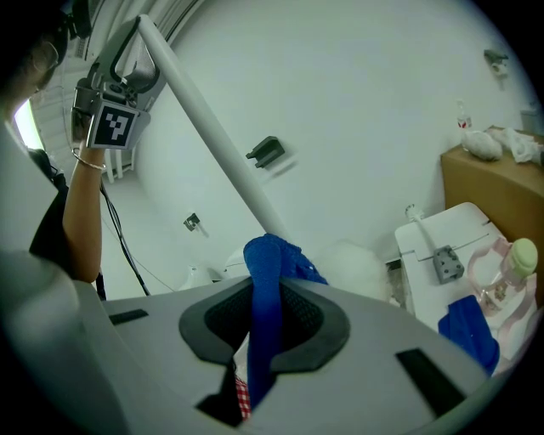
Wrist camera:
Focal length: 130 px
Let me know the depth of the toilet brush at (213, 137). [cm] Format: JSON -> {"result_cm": 77.1}
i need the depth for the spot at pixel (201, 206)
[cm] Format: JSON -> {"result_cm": 116.4}
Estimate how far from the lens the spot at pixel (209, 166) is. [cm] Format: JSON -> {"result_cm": 89.8}
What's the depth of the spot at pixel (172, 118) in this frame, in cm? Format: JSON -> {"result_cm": 83.2}
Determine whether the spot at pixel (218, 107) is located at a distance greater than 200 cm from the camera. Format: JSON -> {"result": false}
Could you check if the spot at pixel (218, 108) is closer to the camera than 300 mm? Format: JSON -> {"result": false}
